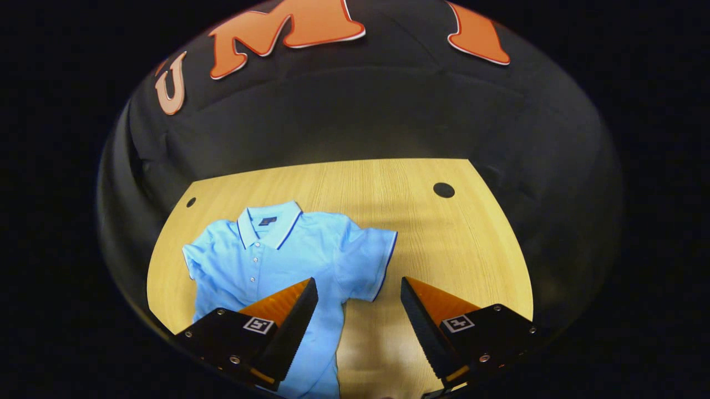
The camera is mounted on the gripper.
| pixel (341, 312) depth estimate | 21.4 cm |
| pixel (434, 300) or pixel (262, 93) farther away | pixel (262, 93) |
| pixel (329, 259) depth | 28.8 cm |
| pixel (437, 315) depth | 7.6 cm |
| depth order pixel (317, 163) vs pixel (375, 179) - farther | pixel (317, 163) |
